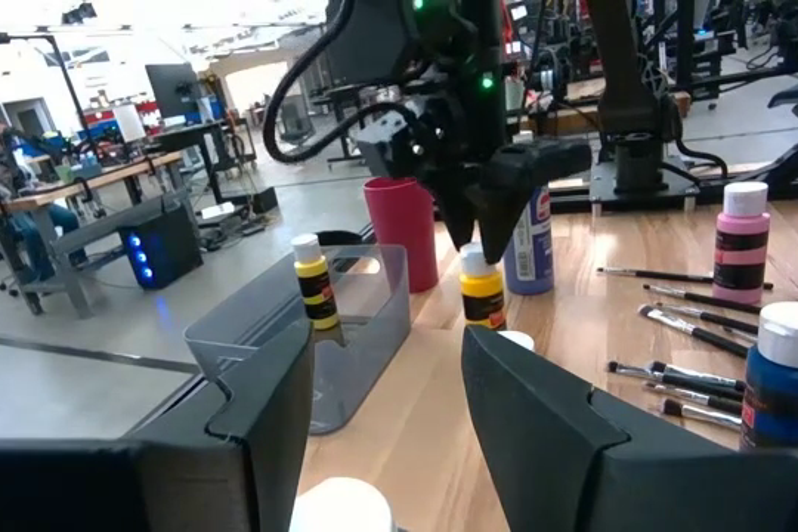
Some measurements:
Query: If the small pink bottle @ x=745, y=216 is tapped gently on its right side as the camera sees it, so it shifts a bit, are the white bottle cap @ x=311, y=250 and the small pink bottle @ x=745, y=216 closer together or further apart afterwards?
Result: closer together
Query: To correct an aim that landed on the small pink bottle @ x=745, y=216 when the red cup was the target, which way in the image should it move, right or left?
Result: left
